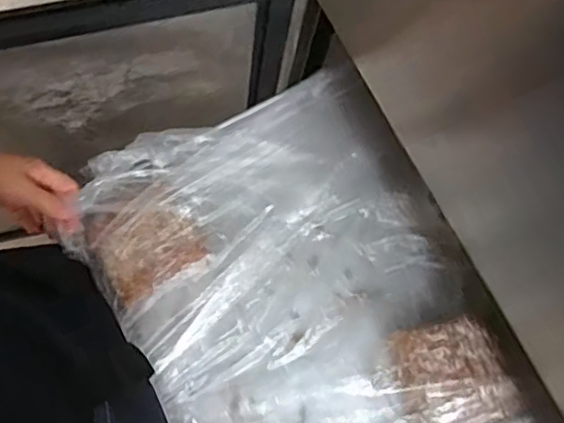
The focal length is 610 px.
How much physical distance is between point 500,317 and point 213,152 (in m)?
0.291

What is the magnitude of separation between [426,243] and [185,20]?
299mm

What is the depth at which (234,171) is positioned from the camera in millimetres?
561

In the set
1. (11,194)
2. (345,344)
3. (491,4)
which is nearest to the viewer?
(11,194)

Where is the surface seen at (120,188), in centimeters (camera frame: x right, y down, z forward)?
(-15.1, -2.1, 55.9)

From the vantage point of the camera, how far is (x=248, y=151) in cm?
56.8

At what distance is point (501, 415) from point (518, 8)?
39.0cm

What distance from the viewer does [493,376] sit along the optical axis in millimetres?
528

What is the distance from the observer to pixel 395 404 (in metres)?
0.524

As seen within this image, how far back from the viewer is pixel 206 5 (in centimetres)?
51.7

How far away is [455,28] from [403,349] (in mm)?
325

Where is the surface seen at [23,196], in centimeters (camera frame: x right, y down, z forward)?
(-22.3, -1.3, 51.1)

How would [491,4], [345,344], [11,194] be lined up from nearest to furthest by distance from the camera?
[11,194] → [345,344] → [491,4]

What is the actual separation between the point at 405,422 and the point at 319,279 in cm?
14.2

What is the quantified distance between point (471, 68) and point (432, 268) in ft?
0.658

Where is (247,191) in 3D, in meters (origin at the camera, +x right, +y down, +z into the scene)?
(-0.032, -0.018, 0.559)

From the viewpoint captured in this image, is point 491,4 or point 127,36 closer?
point 127,36

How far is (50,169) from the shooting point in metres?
0.548

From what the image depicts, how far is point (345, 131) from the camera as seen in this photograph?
0.572 metres

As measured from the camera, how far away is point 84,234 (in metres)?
0.561

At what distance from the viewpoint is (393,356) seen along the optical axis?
1.740 feet

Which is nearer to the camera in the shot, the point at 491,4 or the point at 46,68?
the point at 46,68

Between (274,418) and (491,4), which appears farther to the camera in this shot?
(491,4)
